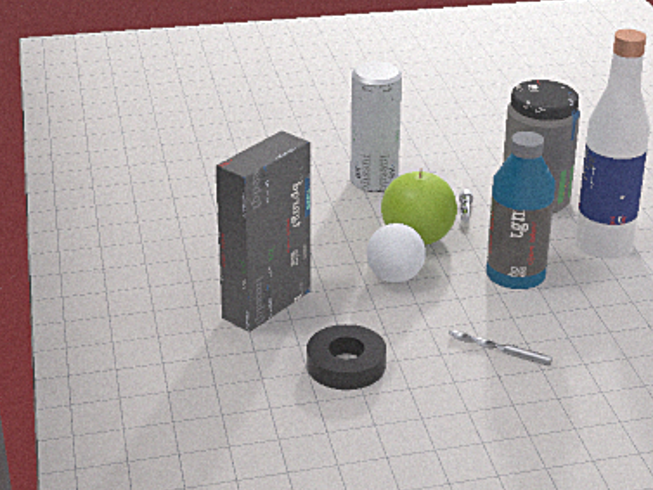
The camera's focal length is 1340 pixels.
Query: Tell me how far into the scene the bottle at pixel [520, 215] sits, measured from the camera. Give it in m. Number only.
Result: 1.24
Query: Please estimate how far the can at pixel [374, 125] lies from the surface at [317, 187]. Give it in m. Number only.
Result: 0.10
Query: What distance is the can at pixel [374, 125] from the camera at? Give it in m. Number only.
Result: 1.39
